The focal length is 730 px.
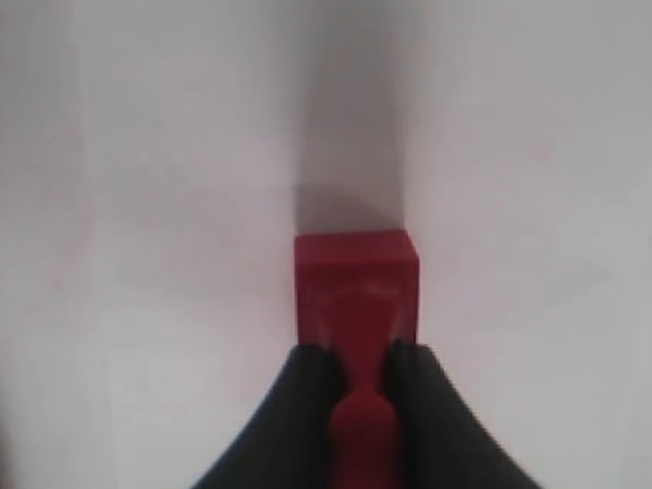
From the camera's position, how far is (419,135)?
0.395 ft

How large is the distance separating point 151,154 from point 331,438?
2.06 inches

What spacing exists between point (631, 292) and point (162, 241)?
0.276ft

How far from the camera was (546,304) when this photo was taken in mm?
133

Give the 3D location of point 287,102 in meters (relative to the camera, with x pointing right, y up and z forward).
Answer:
(-0.006, 0.023, 0.116)

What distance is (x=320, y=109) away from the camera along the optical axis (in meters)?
0.12

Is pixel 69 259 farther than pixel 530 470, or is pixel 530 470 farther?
pixel 530 470

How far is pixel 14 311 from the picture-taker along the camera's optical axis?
0.407 feet

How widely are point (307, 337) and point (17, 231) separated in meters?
0.05

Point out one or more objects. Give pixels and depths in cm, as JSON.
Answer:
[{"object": "red stamp", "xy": [355, 289], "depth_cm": 11.7}]

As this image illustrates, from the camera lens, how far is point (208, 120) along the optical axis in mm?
116

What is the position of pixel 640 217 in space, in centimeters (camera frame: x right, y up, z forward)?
(5.6, 0.5, 12.9)

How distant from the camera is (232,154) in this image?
0.389 feet

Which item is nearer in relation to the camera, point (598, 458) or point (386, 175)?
point (386, 175)

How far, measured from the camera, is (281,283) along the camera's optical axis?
0.13 metres

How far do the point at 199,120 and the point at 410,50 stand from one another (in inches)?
1.39

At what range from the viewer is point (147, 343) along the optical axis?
12.8cm
